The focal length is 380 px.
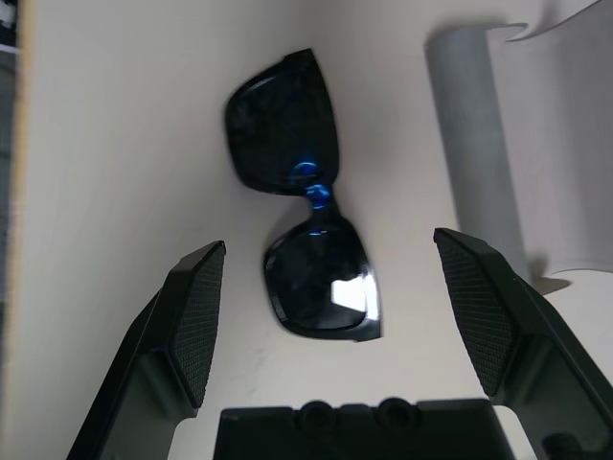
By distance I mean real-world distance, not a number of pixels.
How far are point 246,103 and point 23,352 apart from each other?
151 millimetres

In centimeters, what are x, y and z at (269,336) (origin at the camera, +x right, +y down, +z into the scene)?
(-1.6, 5.6, 19.5)

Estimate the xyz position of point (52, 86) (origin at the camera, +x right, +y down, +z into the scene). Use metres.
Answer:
(-0.111, -0.064, 0.166)

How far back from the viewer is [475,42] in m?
0.192

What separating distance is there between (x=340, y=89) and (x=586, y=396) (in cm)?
17.5

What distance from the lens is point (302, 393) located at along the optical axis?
0.659 feet

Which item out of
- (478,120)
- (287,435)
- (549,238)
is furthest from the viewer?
(549,238)

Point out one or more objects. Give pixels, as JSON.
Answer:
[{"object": "grey glasses case", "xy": [498, 144]}]

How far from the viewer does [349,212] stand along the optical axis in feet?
0.674

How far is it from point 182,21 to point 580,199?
0.824 ft

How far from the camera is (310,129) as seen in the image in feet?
0.589

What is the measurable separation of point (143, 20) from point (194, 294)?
0.146m

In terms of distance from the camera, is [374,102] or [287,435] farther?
[374,102]

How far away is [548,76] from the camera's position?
0.773 feet

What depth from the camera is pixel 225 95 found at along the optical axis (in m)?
0.186

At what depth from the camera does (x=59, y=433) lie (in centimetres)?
16.8

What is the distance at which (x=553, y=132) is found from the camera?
0.779 feet

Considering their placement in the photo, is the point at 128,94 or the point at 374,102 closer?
the point at 128,94
